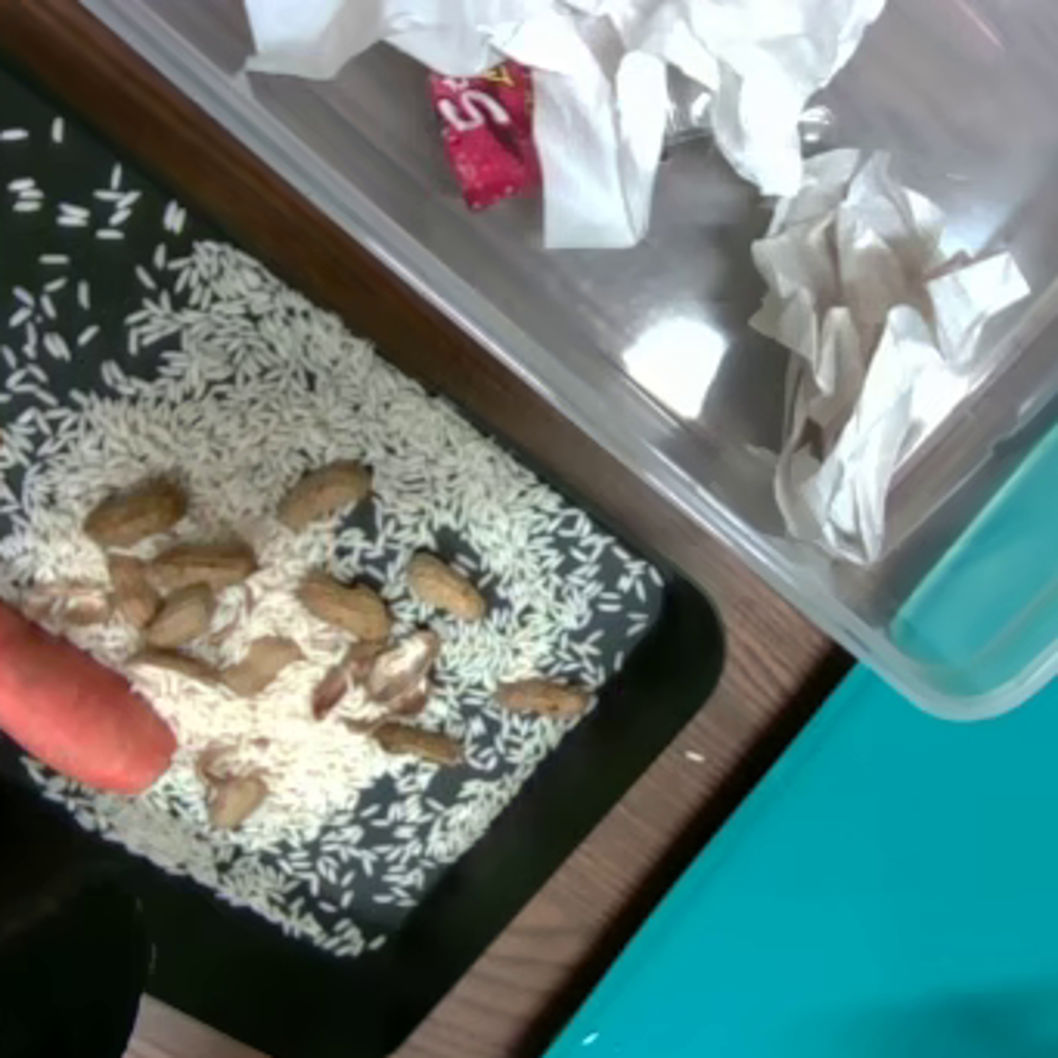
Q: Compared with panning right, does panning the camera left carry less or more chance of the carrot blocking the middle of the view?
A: more
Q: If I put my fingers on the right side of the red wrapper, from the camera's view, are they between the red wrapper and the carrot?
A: no
